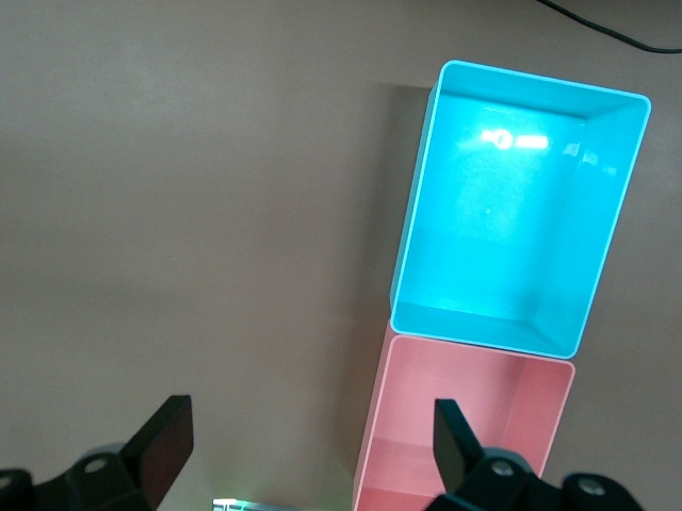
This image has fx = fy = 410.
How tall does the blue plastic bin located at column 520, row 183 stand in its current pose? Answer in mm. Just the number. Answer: 94
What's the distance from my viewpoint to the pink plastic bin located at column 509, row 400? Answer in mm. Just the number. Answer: 636
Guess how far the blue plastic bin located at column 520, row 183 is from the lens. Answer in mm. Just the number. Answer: 574
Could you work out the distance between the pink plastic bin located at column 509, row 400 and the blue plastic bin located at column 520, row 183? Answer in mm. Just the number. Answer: 332
